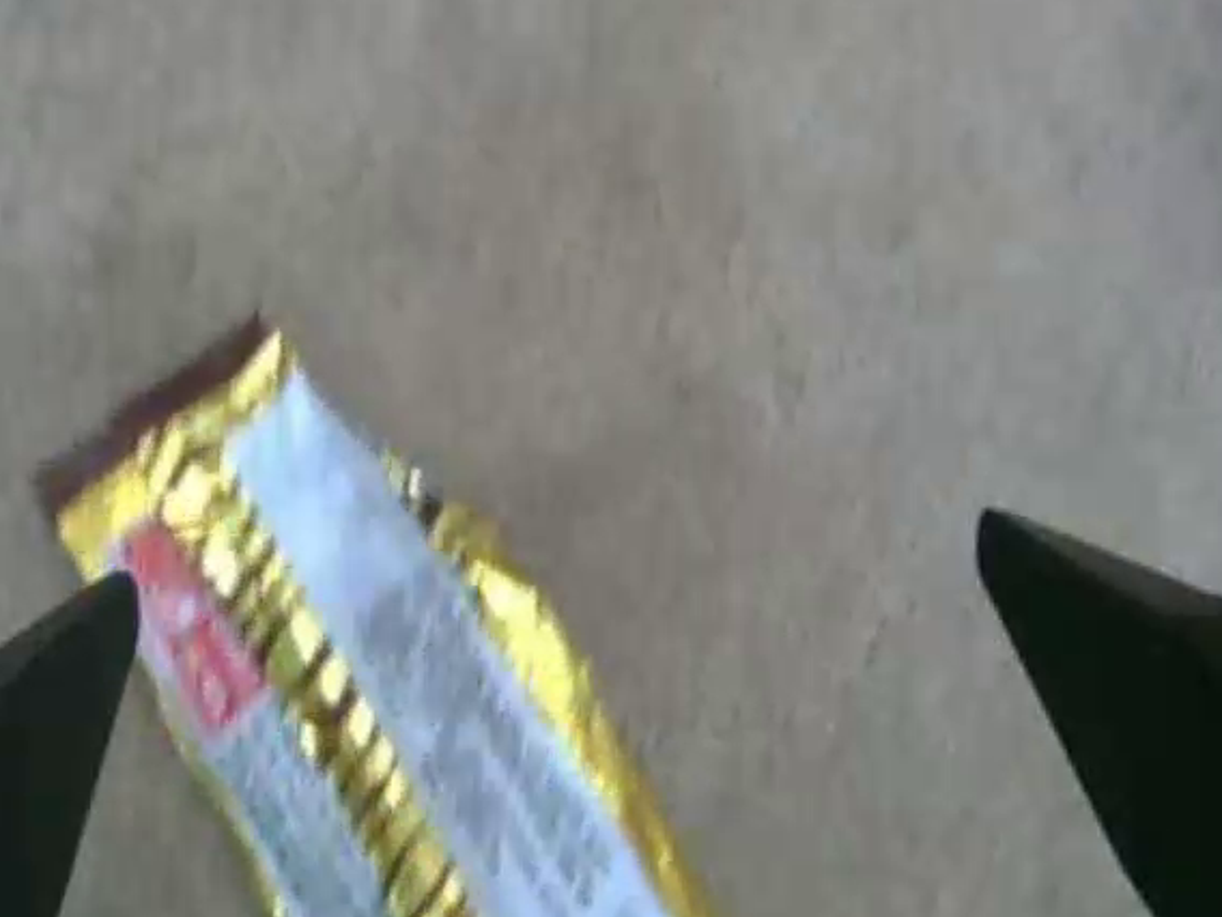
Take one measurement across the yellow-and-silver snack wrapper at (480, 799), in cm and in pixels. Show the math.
Real span ≈ 7.5 cm
Opposite edges: (271, 915), (612, 727)
Span in pixels = √((612 - 271)² + (915 - 727)²) = 389 px
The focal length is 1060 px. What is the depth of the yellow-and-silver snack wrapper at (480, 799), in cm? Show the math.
Depth = focal length · real span / span in pixels = 1060 · 7.5 / 389 = 20.4 cm
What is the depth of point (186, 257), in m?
0.225
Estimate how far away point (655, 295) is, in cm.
25.5
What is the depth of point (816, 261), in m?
0.271
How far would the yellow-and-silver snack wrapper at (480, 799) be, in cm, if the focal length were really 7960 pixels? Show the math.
Depth = focal length · real span / span in pixels = 7960 · 7.5 / 389 = 153.5 cm
